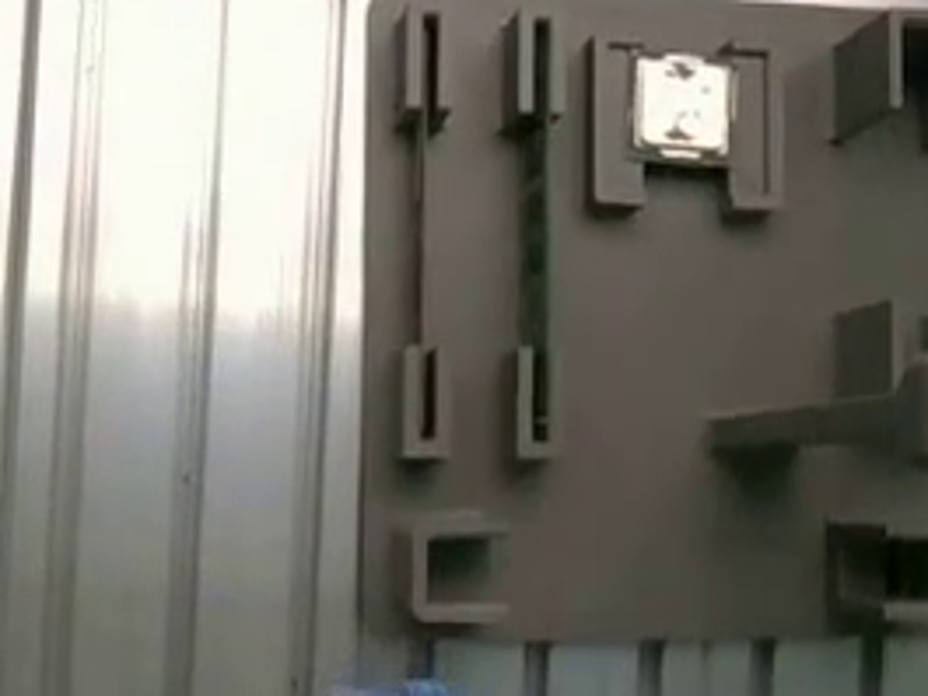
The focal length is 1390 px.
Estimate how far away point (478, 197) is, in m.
0.455
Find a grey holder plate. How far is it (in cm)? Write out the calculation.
Position in the image: (688, 389)
Edges: (698, 639), (706, 6)
Span in pixels = √((706 − 698)² + (639 − 6)²) = 633 px
Actual span ≈ 21.3 cm
Distance = focal length × actual span / span in pixels = 1390 × 21.3 / 633 = 46.8 cm
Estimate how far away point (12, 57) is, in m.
0.449
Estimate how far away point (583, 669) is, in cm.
46.5
